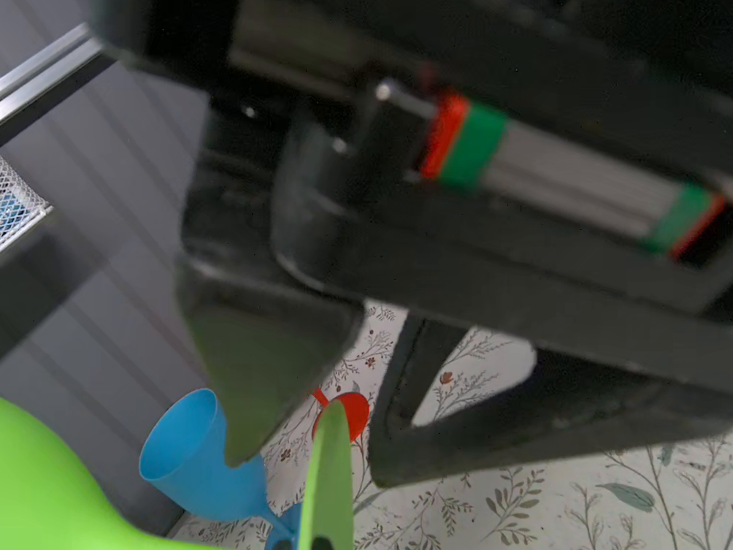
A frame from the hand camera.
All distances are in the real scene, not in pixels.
Q: What is the direct line distance between the spot at pixel (607, 437) and the spot at pixel (196, 436)? A rough figure will do.
A: 16 inches
Q: For this image, determine the depth of the spot at pixel (258, 521). A rough figure will do.
A: 20 inches
Q: How far does the camera sit from the spot at pixel (555, 387)? A rough figure will do.
A: 3 inches
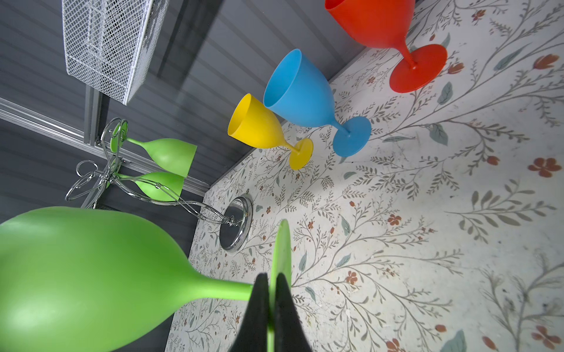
Q: What is the direct line distance between the spot at pixel (115, 242) and the spot at pixel (341, 322)? A rough figure will do.
A: 11 inches
Q: For this image, determine the depth of the spot at pixel (341, 322). A rough figure will do.
A: 10 inches
Q: How far does the camera sit from the spot at pixel (362, 262)? A rough figure will do.
A: 10 inches
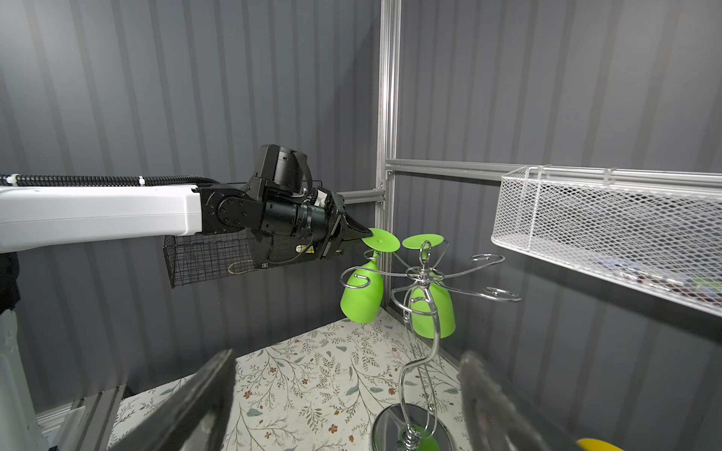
Q: What is the direct line distance between the spot at pixel (469, 215) and the spot at pixel (475, 398)? A rough figure will do.
A: 23 inches
Q: For this image, determine the depth of the spot at pixel (268, 277). A rough figure will do.
A: 28 inches
Q: How far does the camera sit from the spot at pixel (241, 180)? A rough figure will do.
A: 25 inches
